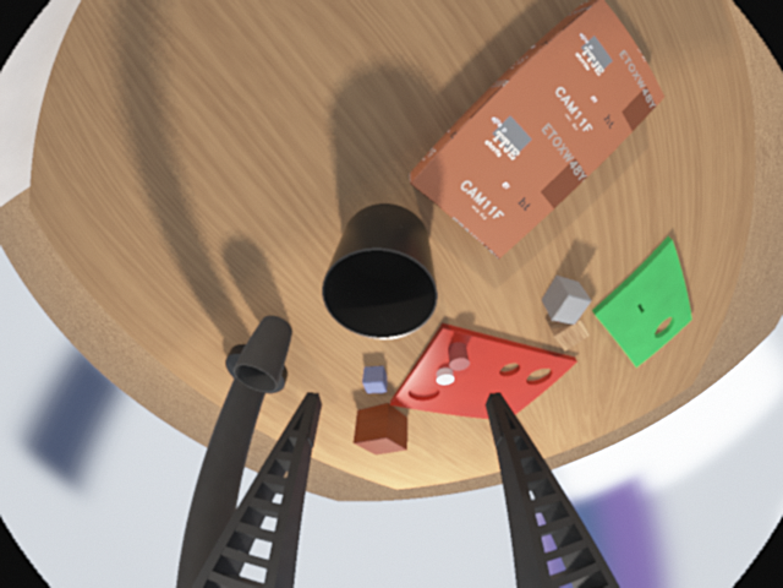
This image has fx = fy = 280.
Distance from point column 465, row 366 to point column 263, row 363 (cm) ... 20.1
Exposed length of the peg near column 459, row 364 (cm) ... 2.2
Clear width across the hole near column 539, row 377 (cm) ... 4.0
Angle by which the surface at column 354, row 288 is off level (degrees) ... 90
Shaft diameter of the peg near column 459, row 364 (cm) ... 2.1
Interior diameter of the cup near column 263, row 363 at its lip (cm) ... 4.5
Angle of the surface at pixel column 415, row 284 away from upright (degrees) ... 0
